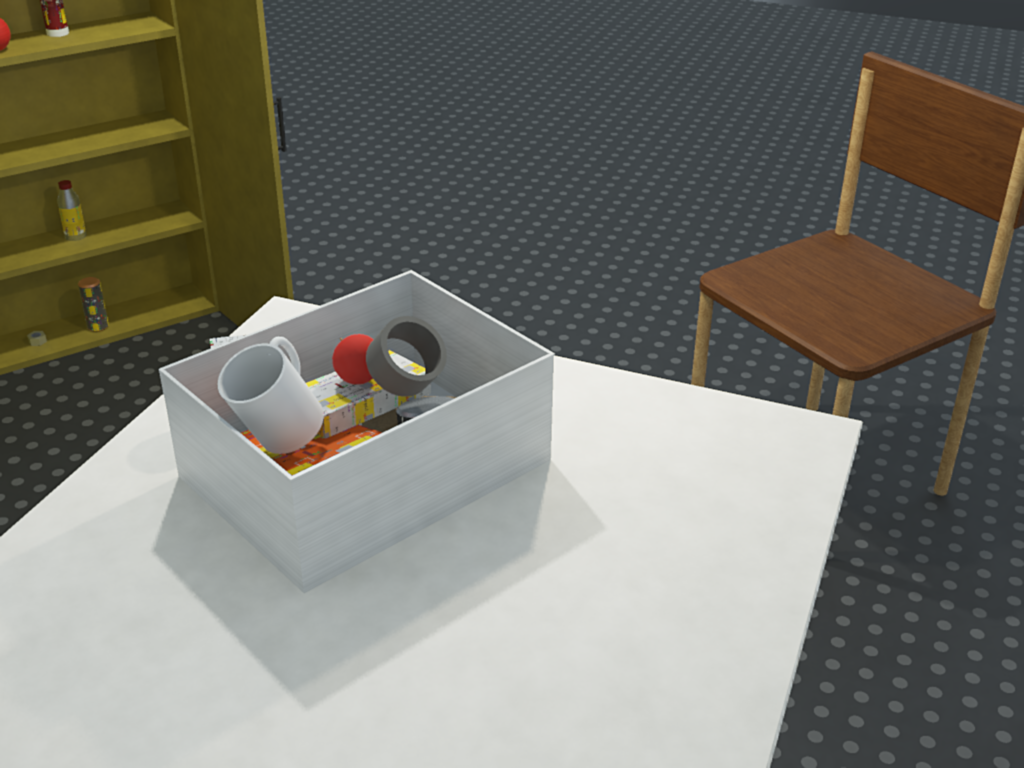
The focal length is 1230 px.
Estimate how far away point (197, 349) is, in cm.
311.4
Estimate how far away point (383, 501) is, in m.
1.48
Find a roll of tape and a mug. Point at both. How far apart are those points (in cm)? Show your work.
Roll of tape: pixel (421, 341), depth ≈ 161.4 cm
Mug: pixel (278, 408), depth ≈ 146.0 cm
Gap in the image plane ≈ 18.0 cm
Depth gap = 161.4 − 146.0 = 15.4 cm
Total distance = √(gap in the image plane² + depth gap²) = √(18.0² + 15.4²) = 23.7 cm
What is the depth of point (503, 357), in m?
1.67
